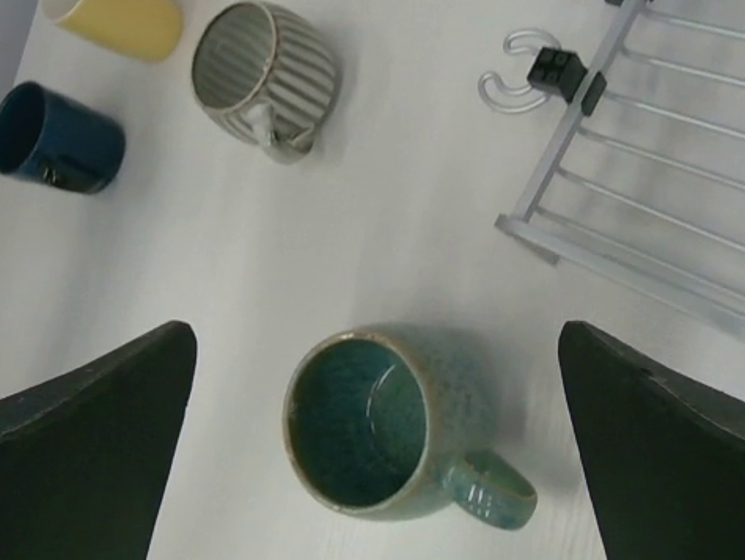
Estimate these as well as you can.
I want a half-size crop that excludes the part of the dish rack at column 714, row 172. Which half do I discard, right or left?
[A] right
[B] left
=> A
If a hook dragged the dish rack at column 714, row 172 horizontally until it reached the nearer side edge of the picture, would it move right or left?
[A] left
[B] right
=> B
